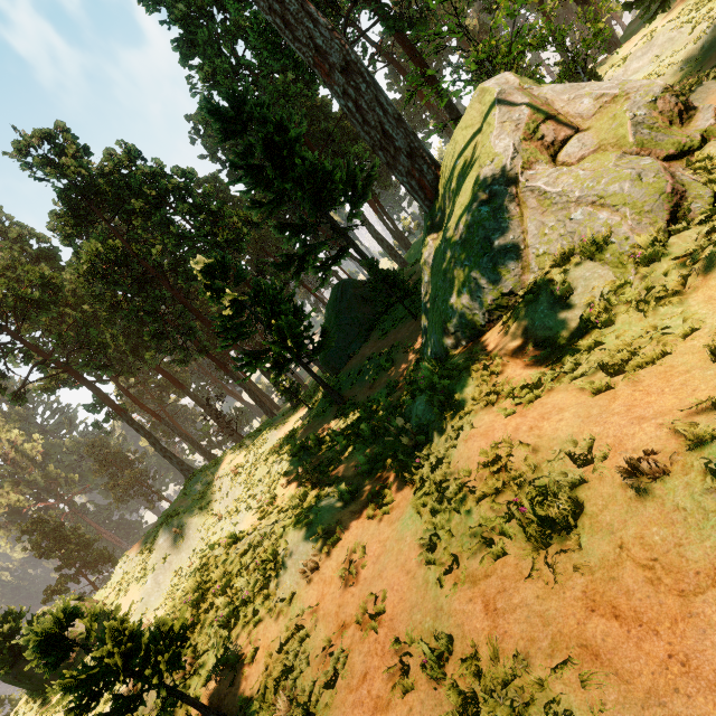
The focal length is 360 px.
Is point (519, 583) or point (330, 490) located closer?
point (519, 583)

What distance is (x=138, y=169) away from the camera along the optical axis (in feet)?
85.7

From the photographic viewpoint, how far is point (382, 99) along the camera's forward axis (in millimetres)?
12992

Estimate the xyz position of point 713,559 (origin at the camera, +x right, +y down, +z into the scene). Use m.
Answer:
(2.65, 1.51, 2.67)

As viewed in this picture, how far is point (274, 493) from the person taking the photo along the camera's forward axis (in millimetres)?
12688

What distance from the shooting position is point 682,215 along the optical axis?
5.74 meters

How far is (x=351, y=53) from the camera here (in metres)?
12.5

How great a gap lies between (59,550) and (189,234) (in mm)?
53701

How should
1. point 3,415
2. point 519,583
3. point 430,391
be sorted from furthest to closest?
point 3,415, point 430,391, point 519,583

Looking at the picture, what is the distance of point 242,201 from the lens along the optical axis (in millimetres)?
51094

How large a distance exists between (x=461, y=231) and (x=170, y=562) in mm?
28083

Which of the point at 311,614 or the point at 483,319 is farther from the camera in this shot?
the point at 483,319

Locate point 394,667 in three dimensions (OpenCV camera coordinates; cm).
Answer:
(44, 377, 436)

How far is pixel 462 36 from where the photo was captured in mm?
18719

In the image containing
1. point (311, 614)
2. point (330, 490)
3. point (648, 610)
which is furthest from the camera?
point (330, 490)

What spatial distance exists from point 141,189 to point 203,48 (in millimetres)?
21095

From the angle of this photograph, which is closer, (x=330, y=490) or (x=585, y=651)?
(x=585, y=651)

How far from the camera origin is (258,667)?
6688 millimetres

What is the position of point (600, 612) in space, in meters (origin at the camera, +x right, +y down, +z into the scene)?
(2.10, 2.21, 3.11)

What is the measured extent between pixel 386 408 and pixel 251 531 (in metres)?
5.86

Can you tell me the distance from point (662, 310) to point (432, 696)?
18.5 ft

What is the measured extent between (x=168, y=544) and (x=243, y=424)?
173 ft

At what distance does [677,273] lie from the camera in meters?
5.05
